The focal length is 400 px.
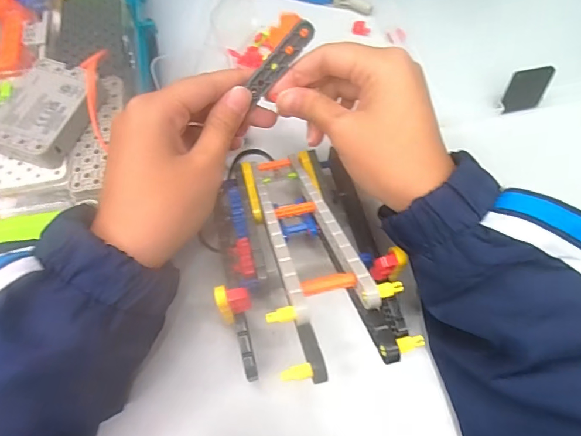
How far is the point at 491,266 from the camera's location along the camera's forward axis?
19.5 centimetres

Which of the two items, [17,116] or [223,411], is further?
[17,116]

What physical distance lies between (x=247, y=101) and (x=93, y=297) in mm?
139

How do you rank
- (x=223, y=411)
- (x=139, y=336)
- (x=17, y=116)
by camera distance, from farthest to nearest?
(x=17, y=116) > (x=223, y=411) > (x=139, y=336)

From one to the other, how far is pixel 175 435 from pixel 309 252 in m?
0.137

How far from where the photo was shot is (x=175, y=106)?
0.212 meters

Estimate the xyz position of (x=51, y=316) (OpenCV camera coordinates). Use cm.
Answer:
(-10.8, 4.4, 18.0)

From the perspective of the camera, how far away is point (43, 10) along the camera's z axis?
0.352 m

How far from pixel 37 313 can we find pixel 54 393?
1.56 inches

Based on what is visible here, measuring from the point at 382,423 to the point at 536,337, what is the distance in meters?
0.109

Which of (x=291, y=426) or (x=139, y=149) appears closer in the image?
(x=139, y=149)

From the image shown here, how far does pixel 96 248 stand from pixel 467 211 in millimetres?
181

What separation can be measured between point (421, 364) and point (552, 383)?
0.080 meters

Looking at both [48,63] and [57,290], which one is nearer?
[57,290]

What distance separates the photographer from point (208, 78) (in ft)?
0.738

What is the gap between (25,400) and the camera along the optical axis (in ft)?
0.586

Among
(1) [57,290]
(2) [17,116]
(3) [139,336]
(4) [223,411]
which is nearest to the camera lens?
(1) [57,290]

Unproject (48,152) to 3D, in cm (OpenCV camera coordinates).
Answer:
(-16.0, -4.3, 26.4)

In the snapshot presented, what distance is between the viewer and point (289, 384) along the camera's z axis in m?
0.255

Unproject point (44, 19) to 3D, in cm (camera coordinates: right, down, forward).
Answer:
(-21.5, -17.3, 34.9)

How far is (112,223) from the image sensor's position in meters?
0.197

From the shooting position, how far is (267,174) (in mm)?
327

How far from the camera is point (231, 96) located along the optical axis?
0.781ft
